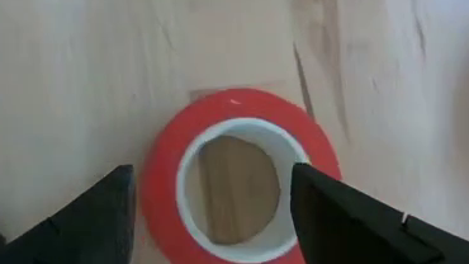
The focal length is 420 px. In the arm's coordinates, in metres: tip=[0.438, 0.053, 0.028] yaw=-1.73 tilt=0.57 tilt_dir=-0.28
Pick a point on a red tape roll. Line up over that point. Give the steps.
Red tape roll: pixel (238, 192)
Going straight down, the gripper lands at: (204, 191)
Error right in the image ~ 0.012 m
Error up in the image ~ 0.000 m
Image right, in the arm's axes = (cos(yaw), sin(yaw)) = (cos(-1.73), sin(-1.73)) = (-0.159, -0.987)
Image up, in the arm's axes = (-sin(yaw), cos(yaw)) = (0.987, -0.159)
Move = error right * image right + error up * image up = 0.012 * (-0.159, -0.987) + 0.000 * (0.987, -0.159) = (-0.002, -0.012) m
New position = tip + move = (0.438, 0.053) + (-0.002, -0.012) = (0.436, 0.041) m
Length of the move = sqrt((-0.002)**2 + (-0.012)**2) = 0.012 m
Lined up already (within 0.02 m)? 0.012 < 0.02, so yes
